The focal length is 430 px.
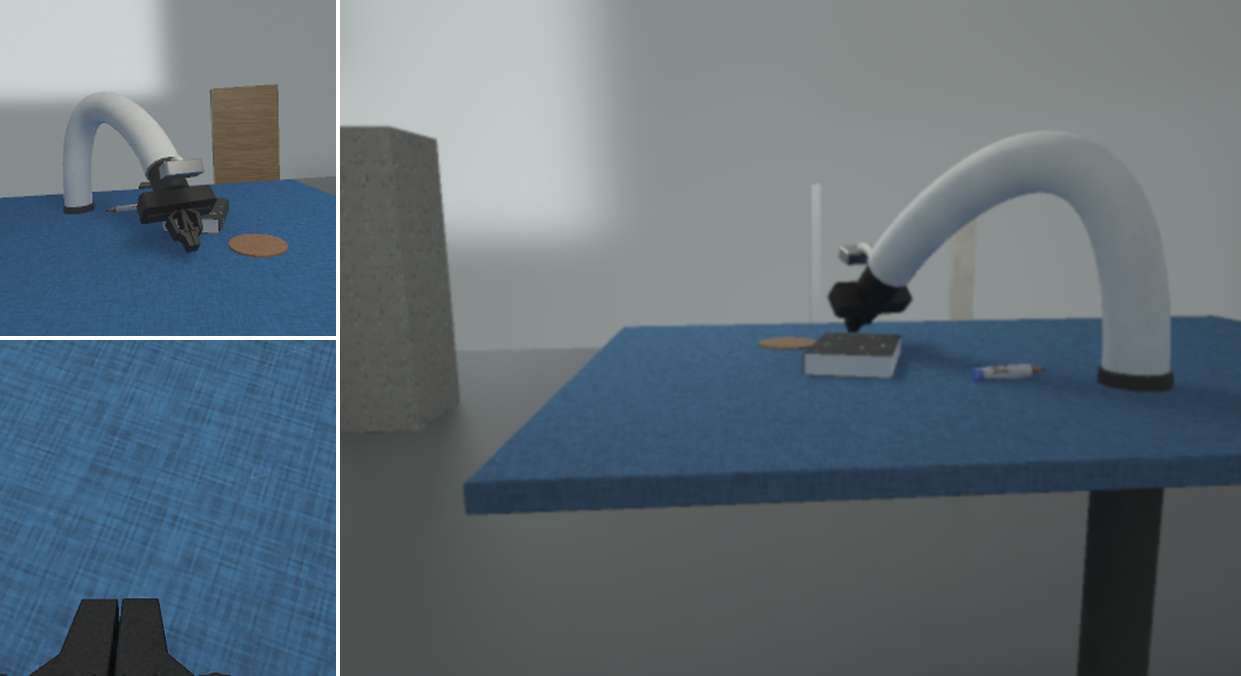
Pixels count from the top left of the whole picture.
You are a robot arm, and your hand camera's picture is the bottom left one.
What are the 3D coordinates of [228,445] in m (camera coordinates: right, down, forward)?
(0.022, -0.023, 0.157)

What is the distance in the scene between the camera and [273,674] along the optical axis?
13.0 centimetres

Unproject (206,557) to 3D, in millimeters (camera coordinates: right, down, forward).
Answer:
(13, 16, 142)

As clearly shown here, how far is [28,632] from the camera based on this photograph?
0.433 ft

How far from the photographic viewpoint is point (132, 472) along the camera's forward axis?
15.2cm

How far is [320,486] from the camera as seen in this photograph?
0.501ft

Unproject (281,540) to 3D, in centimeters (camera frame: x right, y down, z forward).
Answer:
(3.8, 1.1, 14.5)

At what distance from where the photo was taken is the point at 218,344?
0.568ft

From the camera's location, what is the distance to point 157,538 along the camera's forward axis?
0.473 ft

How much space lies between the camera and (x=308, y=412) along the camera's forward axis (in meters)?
0.163

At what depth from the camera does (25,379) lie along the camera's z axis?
0.165 meters

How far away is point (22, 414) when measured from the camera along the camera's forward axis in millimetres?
159
